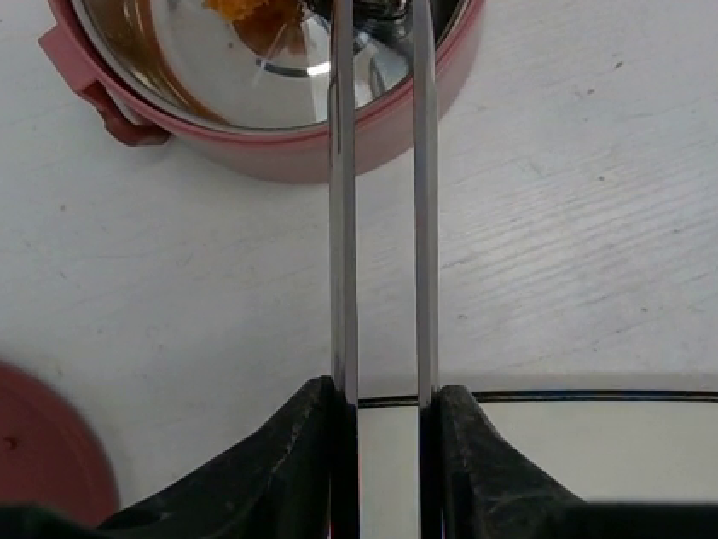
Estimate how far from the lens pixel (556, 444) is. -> 251 mm
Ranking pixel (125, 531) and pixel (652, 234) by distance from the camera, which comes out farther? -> Pixel (652, 234)
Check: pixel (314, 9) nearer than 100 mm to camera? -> No
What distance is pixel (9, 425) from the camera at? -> 275 mm
